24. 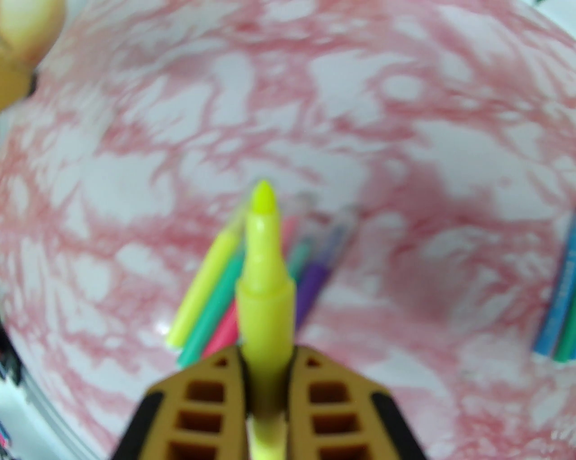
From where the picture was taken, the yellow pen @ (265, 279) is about 0.070 m away.
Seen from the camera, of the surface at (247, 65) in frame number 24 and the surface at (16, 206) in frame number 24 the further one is the surface at (16, 206) in frame number 24.
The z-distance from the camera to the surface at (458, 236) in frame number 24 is 0.164 m.
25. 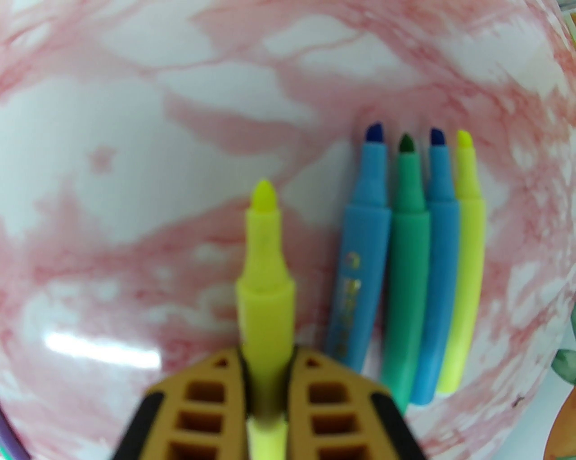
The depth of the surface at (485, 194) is 0.107 m.
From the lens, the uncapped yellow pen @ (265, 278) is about 0.070 m away.
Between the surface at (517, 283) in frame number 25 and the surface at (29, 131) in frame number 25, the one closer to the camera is the surface at (29, 131) in frame number 25.
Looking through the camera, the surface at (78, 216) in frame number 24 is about 0.259 m away.
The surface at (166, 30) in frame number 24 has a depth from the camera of 0.276 m.
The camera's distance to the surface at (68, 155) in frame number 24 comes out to 0.283 m.
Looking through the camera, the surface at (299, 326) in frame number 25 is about 0.099 m away.
